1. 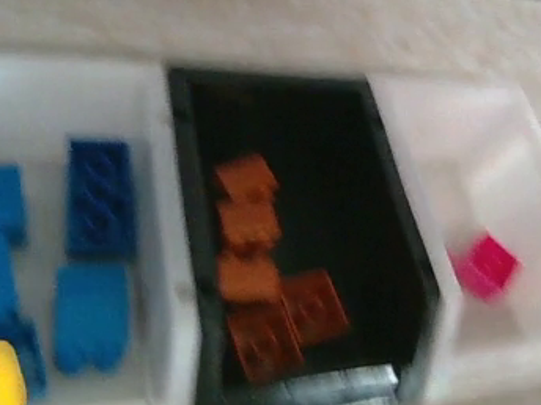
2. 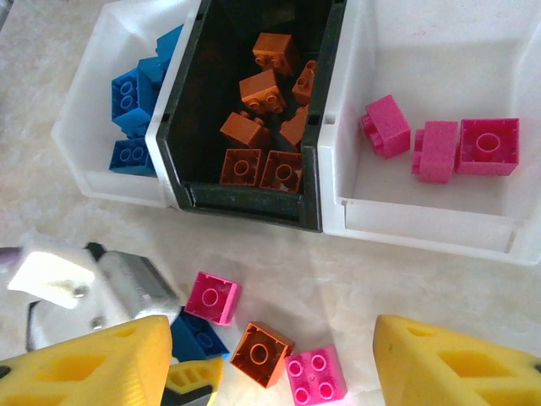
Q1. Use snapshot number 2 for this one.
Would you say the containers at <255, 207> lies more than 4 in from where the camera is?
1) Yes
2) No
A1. 1

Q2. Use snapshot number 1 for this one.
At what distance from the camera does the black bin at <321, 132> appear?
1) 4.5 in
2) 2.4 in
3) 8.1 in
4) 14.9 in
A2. 4

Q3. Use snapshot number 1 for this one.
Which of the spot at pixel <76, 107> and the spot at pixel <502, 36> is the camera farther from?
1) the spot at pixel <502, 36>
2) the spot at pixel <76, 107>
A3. 1

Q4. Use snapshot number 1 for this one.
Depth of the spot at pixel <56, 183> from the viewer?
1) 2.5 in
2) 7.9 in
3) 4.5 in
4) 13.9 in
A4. 4

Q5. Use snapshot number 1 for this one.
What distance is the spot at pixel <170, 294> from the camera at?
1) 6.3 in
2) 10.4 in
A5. 2

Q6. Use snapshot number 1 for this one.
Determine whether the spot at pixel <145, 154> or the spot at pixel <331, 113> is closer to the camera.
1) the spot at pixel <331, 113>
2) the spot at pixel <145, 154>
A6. 2

